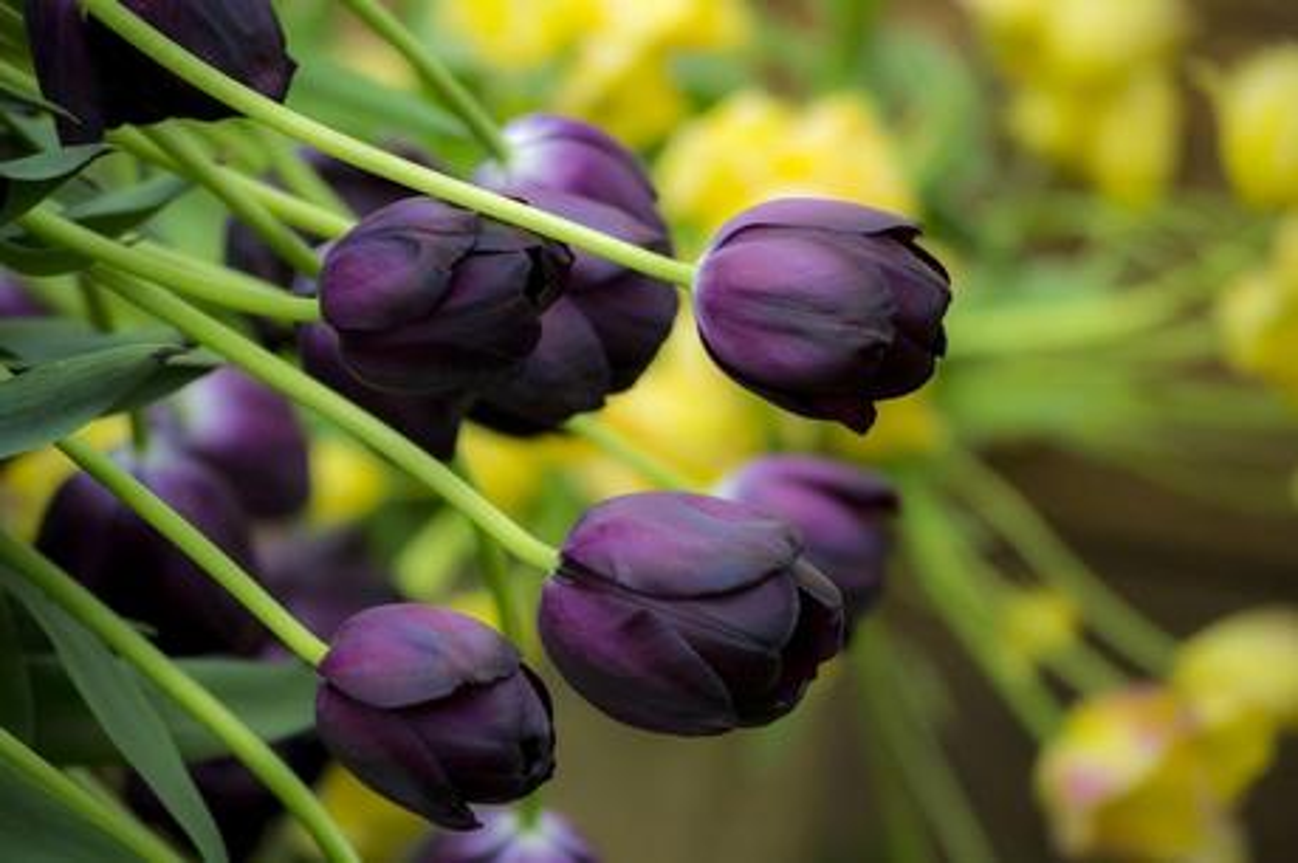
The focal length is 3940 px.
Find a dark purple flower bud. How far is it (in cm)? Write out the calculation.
Position in the image: (687, 613)
Endpoints: (543, 593), (842, 638)
Span in pixels = sqrt((842 - 543)^2 + (638 - 593)^2) = 302 px
Physical span ≈ 6.0 cm
Depth = focal length * physical span / span in pixels = 3940 * 6.0 / 302 = 78.3 cm
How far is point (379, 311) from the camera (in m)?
0.783
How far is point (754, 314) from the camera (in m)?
0.782
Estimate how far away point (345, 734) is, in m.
0.789
